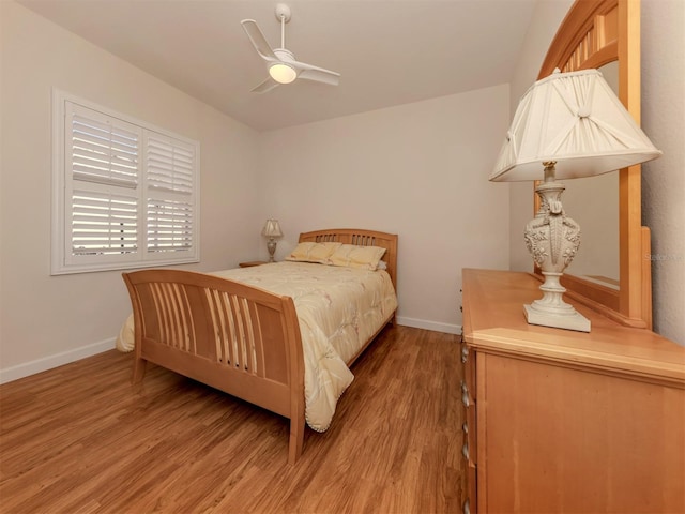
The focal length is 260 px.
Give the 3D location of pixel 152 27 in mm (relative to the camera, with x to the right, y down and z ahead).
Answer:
(-1485, -1795, 2031)

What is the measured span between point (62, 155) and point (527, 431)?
10.6 ft

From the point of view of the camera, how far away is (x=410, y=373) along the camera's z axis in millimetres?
2037

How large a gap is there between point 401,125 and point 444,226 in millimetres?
1302

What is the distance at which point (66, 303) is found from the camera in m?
2.14

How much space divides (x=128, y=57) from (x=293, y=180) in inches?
79.1

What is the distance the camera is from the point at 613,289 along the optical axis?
80 centimetres

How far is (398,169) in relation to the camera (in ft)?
10.2

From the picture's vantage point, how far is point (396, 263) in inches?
122

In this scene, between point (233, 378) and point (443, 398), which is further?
point (443, 398)

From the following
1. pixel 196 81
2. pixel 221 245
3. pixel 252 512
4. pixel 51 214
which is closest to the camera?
pixel 252 512

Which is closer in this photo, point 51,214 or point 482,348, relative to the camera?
point 482,348

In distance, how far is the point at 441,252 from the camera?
294cm

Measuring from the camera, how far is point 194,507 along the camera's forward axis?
102 centimetres

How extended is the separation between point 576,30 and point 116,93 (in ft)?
11.0

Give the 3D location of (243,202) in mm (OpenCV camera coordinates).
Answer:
(-1448, -791, 3801)

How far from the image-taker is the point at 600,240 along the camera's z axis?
0.90 m

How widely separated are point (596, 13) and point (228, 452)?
2.36 metres

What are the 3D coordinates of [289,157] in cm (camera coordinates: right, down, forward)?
(-78, -145, 380)

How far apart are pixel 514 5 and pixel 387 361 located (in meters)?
2.76

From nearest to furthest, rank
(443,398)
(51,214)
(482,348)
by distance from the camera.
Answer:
1. (482,348)
2. (443,398)
3. (51,214)

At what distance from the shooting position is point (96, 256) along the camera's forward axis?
89.7 inches

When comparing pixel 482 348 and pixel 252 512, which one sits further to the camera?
pixel 252 512
